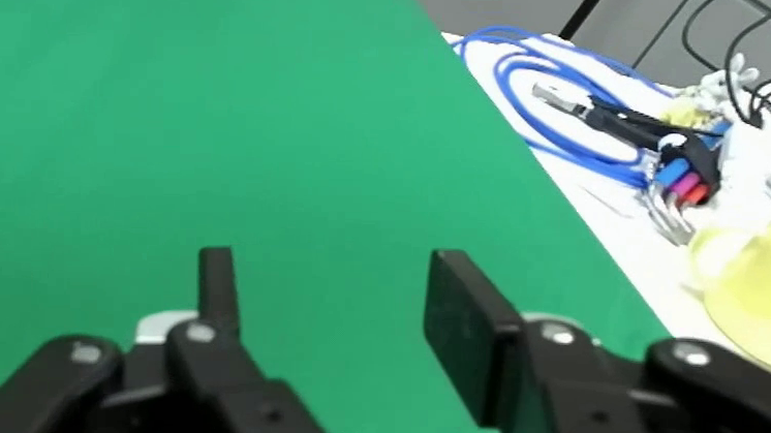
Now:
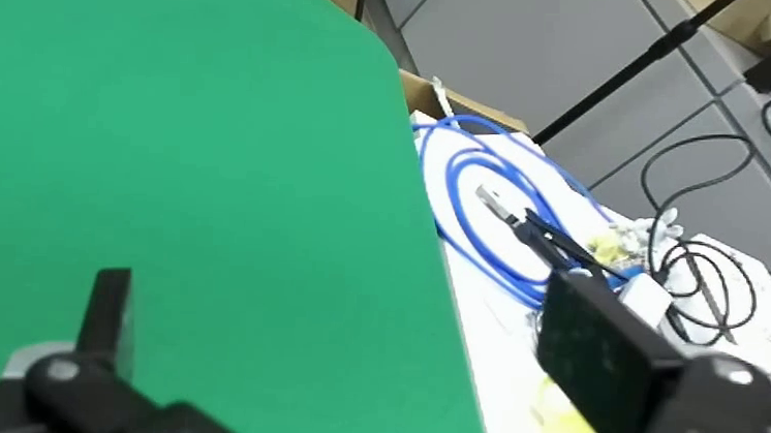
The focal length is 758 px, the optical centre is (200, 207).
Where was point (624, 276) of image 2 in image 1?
[716, 133]
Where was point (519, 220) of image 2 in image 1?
[587, 108]
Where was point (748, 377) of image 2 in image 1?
on the gripper
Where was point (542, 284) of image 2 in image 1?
[635, 163]
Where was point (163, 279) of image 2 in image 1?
[267, 228]
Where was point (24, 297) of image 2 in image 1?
[128, 276]
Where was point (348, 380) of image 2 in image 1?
[498, 290]
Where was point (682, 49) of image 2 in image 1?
out of view
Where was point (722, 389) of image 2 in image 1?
on the gripper
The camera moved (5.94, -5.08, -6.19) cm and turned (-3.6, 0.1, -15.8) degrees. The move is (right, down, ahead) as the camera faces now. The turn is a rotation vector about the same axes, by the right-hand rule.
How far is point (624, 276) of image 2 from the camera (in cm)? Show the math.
In image 1: (716, 133)
Lens distortion: small
With the camera's turn undone = (716, 133) rotated by (3.6, -0.1, 15.8) degrees = (722, 229)
Shift in x = 722 - 624 = 98 px
Pixels from centre = 722 - 200 = 522 px
Depth = (focal length * move right - pixels from centre * move ahead) / shift = (758 * 5.94 - 522 * (-6.19)) / 98 = (4502.52 - (-3231.18)) / 98 = 7733.7 / 98 = 78.9 cm
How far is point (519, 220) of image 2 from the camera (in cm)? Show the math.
In image 1: (587, 108)
Lens distortion: small
With the camera's turn undone = (587, 108) rotated by (3.6, -0.1, 15.8) degrees = (606, 170)
Shift in x = 606 - 519 = 87 px
Pixels from centre = 606 - 200 = 406 px
Depth = (focal length * move right - pixels from centre * move ahead) / shift = (758 * 5.94 - 406 * (-6.19)) / 87 = (4502.52 - (-2513.14)) / 87 = 7015.66 / 87 = 80.6 cm
